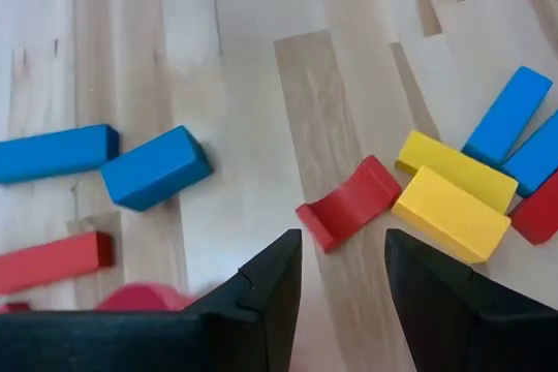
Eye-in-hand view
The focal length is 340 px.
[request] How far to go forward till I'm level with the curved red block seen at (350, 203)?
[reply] 10.5 cm
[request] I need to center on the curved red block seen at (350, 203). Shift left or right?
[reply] right
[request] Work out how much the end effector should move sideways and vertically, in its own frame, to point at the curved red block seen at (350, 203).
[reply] right: 1.5 cm / down: 2.7 cm
